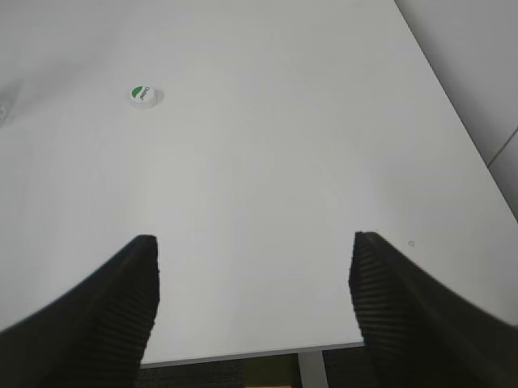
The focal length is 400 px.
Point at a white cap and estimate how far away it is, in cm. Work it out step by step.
Location: (142, 96)
Endpoints: (129, 97), (157, 97)
Apparent size = 157 - 129 = 28 px
Real size ≈ 2.9 cm
Depth = focal length * real size / apparent size = 400 * 2.9 / 28 = 41.4 cm
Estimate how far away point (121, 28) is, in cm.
49.9
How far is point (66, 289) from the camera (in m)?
0.314
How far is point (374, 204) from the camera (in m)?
0.367
